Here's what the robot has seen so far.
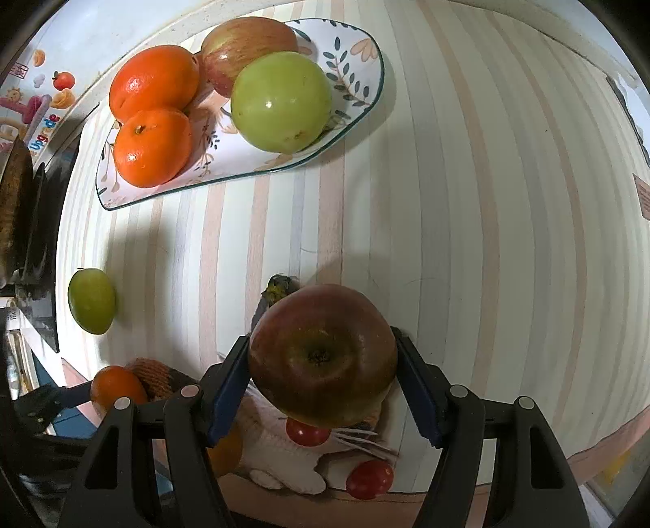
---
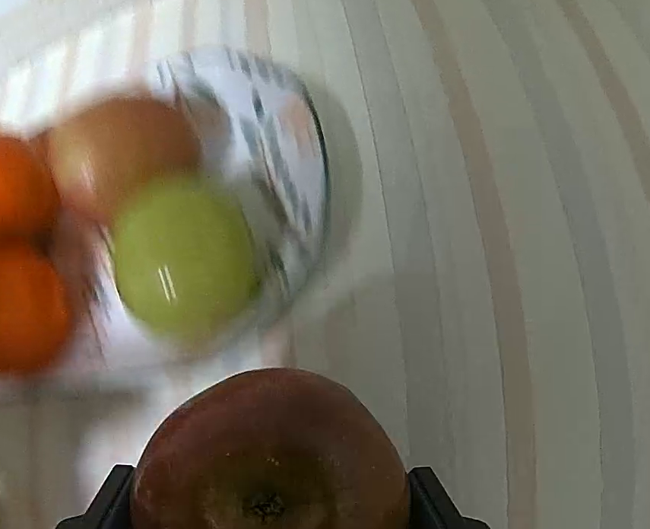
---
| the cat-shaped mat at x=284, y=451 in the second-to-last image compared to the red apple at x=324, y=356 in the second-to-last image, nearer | red apple |
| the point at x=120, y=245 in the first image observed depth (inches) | 7.1 |
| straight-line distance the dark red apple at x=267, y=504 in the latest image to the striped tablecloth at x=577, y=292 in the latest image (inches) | 6.0 |
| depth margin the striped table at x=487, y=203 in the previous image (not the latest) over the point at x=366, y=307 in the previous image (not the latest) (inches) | 1.2 |
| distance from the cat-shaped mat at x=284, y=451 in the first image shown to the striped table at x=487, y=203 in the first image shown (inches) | 8.2 |
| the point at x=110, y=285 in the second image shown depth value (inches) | 8.3 |
